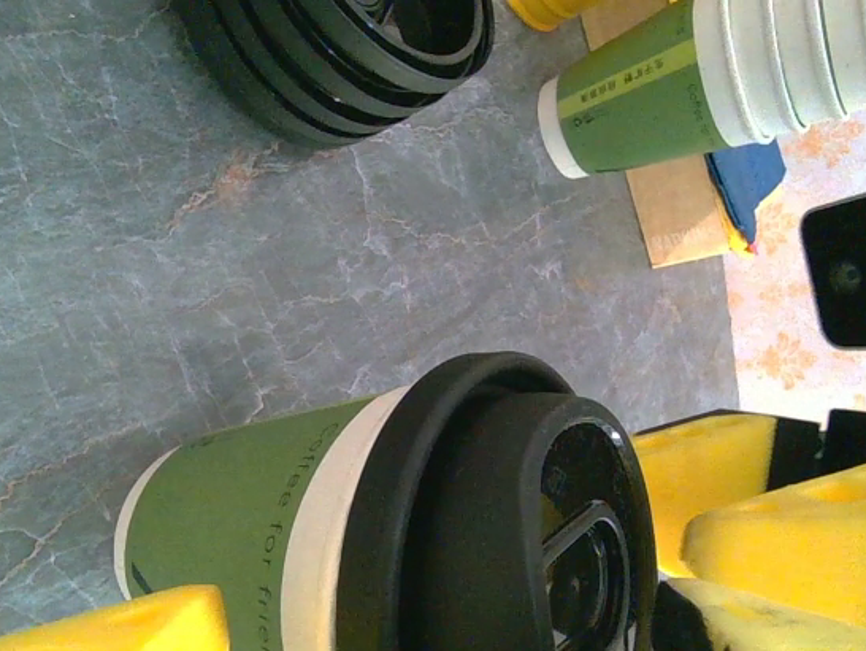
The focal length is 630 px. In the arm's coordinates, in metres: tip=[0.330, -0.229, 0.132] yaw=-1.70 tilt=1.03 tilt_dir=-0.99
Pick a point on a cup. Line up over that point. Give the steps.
Cup: at (427, 551)
Where the gripper would land: (436, 613)
Offset right in the picture ≈ -0.005 m
Offset up in the picture ≈ 0.009 m
Picture right, in the arm's axes = (cos(yaw), sin(yaw)) = (cos(-1.70), sin(-1.70)) = (-0.129, -0.992)
Picture up, in the arm's axes = (-sin(yaw), cos(yaw)) = (0.992, -0.129)
Move = offset right × picture right + offset up × picture up = -0.005 × (-0.129, -0.992) + 0.009 × (0.992, -0.129) = (0.010, 0.004) m
New position = tip + move = (0.330, -0.229) + (0.010, 0.004) = (0.340, -0.225) m
Length of the move = √(0.010² + 0.004²) = 0.011 m
Lined up already (within 0.02 m)? 0.011 < 0.02, so yes
